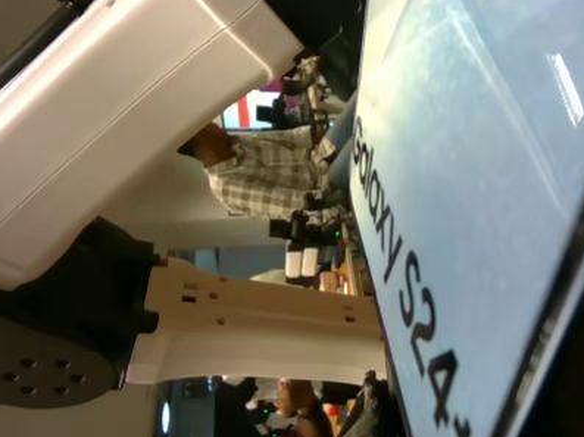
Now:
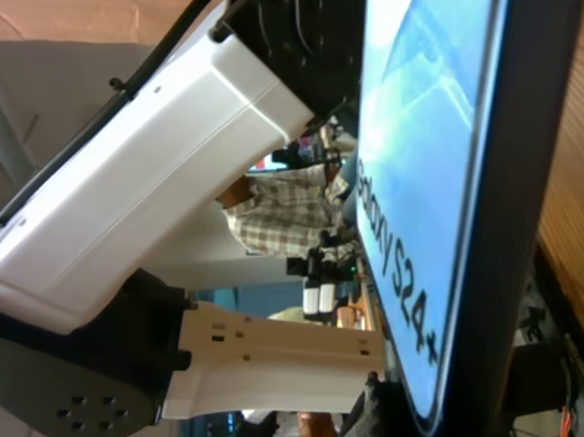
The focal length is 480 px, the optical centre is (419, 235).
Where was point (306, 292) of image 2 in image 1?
[289, 255]
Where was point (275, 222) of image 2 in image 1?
[258, 183]
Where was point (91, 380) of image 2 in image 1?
[43, 336]
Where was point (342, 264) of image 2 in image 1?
[326, 228]
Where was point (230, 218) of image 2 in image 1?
[211, 177]
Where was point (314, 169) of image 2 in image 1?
[300, 131]
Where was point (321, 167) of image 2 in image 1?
[308, 128]
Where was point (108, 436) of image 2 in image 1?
[65, 401]
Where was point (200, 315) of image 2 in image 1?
[170, 273]
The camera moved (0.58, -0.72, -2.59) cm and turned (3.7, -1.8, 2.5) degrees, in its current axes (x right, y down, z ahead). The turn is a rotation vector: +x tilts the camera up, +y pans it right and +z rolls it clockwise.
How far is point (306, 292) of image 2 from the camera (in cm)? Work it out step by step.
Same point in image 1: (289, 255)
Lens distortion: small
With the camera's turn undone = (289, 255) rotated by (-3.7, 1.8, -2.5) degrees = (306, 291)
Shift in y = 291 - 292 = -1 px, too small to triangulate
Depth by eye: about 186.5 cm
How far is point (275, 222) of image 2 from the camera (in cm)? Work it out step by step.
Same point in image 1: (258, 183)
Lens distortion: small
With the camera's turn undone = (258, 183) rotated by (-3.7, 1.8, -2.5) degrees = (274, 221)
Shift in x = 274 - 275 = -1 px, too small to triangulate
Depth by eye: about 196.2 cm
